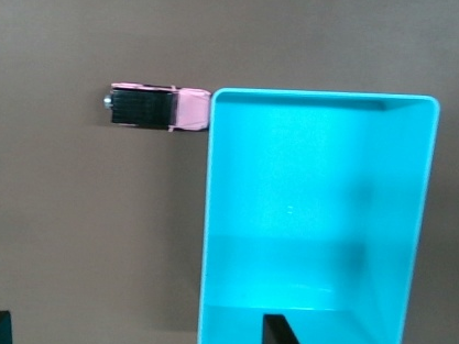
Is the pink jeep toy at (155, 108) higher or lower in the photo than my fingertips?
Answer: higher
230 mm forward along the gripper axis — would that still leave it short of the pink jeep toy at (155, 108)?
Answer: yep
